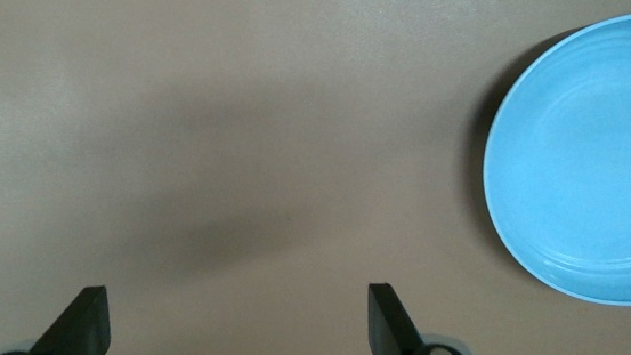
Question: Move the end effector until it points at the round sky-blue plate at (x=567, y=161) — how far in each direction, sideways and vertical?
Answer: 22.5 centimetres right, then 2.0 centimetres up

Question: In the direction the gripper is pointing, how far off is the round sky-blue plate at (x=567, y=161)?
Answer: 14.8 centimetres

